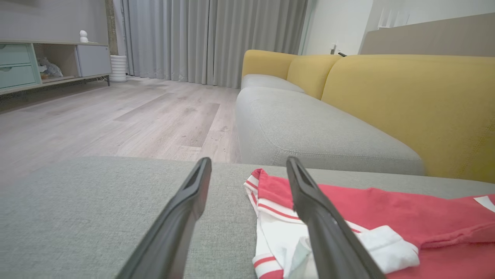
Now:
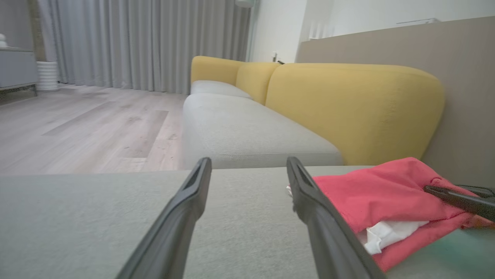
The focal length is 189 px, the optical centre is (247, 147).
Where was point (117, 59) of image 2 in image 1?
[176, 54]
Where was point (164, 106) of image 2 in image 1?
[216, 99]
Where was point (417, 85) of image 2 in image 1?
out of view
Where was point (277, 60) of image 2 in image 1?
[337, 52]
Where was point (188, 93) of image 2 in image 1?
[239, 86]
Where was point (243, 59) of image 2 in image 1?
[296, 52]
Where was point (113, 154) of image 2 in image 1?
[172, 141]
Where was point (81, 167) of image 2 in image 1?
[145, 151]
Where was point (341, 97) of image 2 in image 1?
[427, 94]
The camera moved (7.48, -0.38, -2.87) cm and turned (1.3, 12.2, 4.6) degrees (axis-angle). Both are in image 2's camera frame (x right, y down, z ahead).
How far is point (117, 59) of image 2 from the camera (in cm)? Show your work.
Same point in image 1: (176, 54)
Lens distortion: small
Corrected for the turn = (176, 54) rotated by (-1.3, -12.2, -4.6) degrees = (118, 57)
Parallax in y = 57 - 59 = -2 px, too small to triangulate
Depth ≈ 293.2 cm
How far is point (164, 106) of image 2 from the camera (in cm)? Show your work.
Same point in image 1: (216, 99)
Lens distortion: small
Corrected for the turn = (216, 99) rotated by (-1.3, -12.2, -4.6) degrees = (169, 105)
Parallax in x = 169 - 164 = 5 px, too small to triangulate
Depth ≈ 235.9 cm
